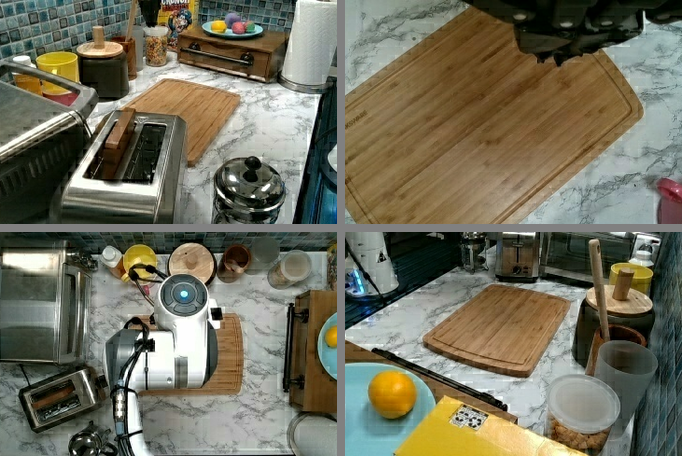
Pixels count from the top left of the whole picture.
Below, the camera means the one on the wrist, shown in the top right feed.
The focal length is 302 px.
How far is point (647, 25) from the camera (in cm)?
48.5
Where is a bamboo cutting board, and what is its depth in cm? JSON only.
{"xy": [481, 132], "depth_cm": 43.3}
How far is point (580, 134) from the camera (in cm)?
43.0
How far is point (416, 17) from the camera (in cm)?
47.5
